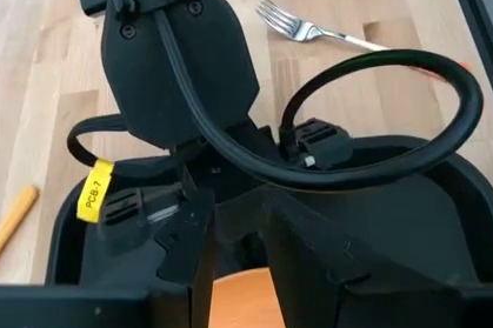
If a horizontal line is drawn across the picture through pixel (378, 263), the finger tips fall above it.
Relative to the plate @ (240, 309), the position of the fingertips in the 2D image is higher.
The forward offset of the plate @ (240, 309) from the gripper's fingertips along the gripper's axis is 128 mm.
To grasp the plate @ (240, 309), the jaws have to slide right.
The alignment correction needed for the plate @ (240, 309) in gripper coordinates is 16 mm to the right and 156 mm down.
